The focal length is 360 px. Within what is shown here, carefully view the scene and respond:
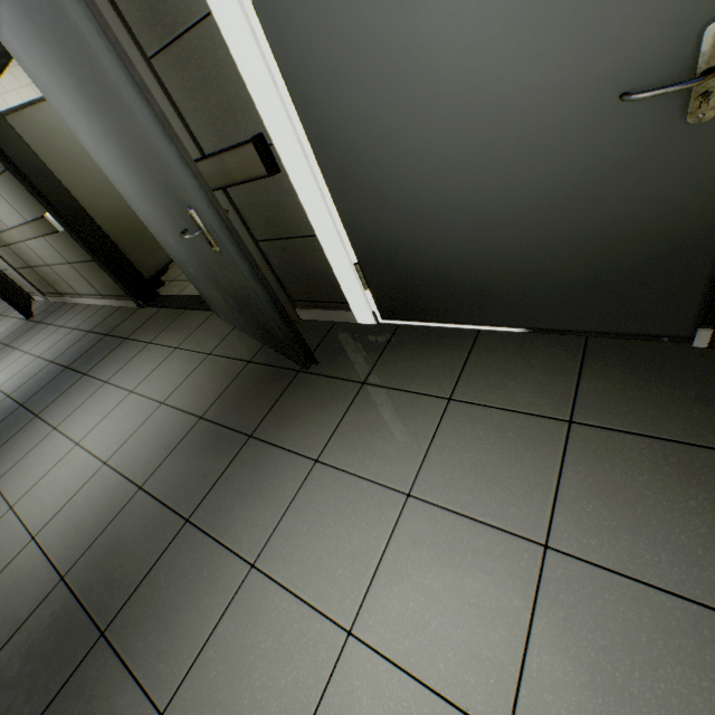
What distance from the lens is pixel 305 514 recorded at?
1.55 metres

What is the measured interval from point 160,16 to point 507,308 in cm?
202

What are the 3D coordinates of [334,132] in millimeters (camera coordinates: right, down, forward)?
(-98, -962, 1527)

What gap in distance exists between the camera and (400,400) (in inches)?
71.4

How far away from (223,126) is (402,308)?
4.34 feet

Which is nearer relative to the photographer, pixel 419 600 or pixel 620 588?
pixel 620 588

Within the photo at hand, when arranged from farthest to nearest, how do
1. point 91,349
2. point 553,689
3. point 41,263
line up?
point 41,263 > point 91,349 > point 553,689

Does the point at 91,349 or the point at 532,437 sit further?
the point at 91,349

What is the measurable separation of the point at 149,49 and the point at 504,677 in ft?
9.16

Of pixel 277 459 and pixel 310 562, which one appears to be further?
pixel 277 459

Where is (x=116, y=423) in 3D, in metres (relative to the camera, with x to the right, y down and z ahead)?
(-1.77, 0.49, 2.62)

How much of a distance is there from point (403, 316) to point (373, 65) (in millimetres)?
1217

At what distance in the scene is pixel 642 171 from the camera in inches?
44.7

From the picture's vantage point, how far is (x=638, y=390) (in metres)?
1.41

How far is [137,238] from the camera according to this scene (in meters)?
4.12

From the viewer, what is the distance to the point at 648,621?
37.9 inches

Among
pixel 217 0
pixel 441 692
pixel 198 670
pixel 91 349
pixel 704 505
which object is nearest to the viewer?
pixel 441 692

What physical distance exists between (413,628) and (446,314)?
1429 mm

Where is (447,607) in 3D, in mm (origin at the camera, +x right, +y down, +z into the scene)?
(288, 799, 1144)

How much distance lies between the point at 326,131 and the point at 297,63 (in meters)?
0.25

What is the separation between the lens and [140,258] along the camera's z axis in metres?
4.16

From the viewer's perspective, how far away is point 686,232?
120 cm

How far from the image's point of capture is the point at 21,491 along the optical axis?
2457 millimetres
